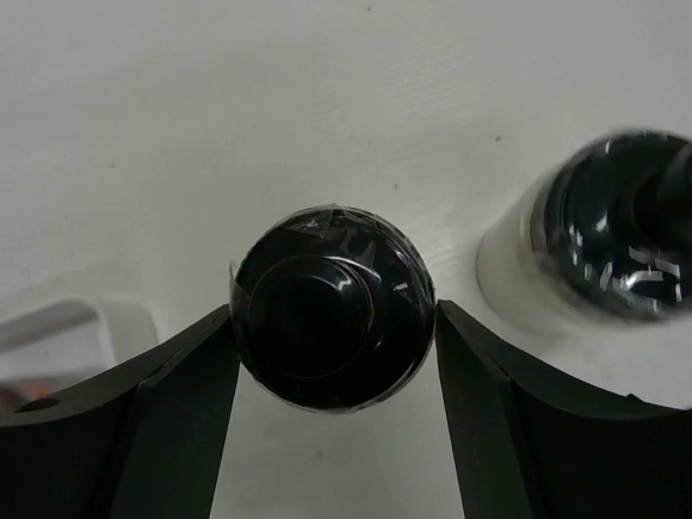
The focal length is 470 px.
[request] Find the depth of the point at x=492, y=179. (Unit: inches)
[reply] 9.9 inches.
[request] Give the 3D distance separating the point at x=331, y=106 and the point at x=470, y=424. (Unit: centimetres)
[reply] 20.7 centimetres.
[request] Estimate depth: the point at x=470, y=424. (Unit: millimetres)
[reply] 103 millimetres.
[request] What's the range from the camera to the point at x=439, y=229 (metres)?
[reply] 0.248 metres.
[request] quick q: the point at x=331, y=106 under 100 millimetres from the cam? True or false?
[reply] False.
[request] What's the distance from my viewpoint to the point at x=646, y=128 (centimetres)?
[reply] 24.7 centimetres.
